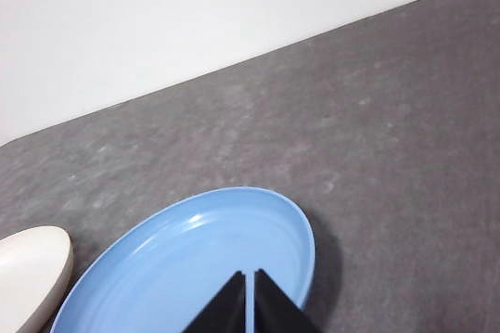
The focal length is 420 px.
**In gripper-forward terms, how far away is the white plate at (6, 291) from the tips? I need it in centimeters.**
Roughly 24.5cm ahead of the tips.

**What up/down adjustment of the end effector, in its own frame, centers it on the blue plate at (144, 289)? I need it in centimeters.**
Move the gripper 12.4cm down.

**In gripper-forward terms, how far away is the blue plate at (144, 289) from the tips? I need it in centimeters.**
Roughly 17.2cm ahead of the tips.

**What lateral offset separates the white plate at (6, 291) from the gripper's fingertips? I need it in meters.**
It comes to 0.239m left.

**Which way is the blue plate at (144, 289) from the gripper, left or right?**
Should be left.

